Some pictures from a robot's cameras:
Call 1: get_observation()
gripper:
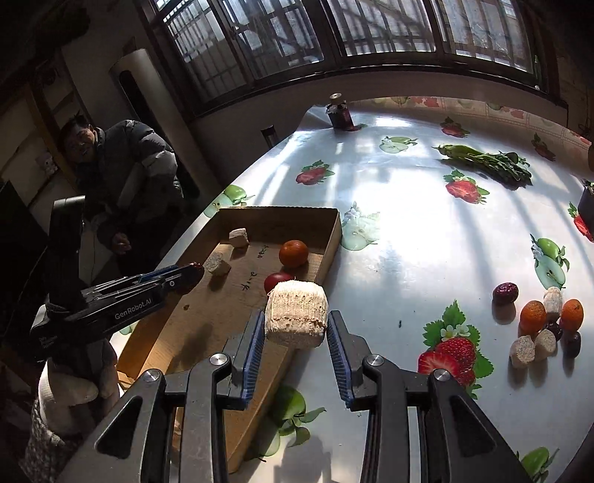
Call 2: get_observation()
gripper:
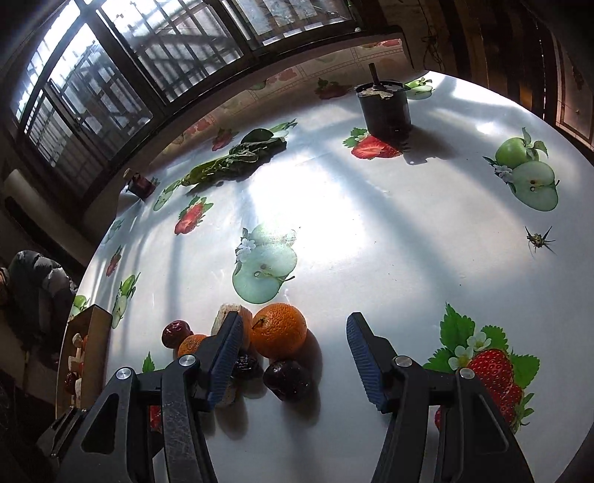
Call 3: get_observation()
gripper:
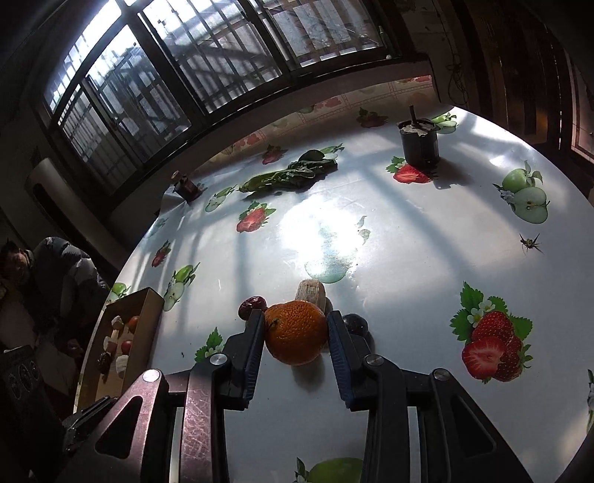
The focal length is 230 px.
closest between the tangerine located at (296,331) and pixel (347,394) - Pixel (347,394)
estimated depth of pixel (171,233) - 52 centimeters
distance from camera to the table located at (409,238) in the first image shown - 24 centimeters
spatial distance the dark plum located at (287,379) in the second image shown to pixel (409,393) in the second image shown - 7 centimeters
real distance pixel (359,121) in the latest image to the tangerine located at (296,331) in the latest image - 54 centimeters
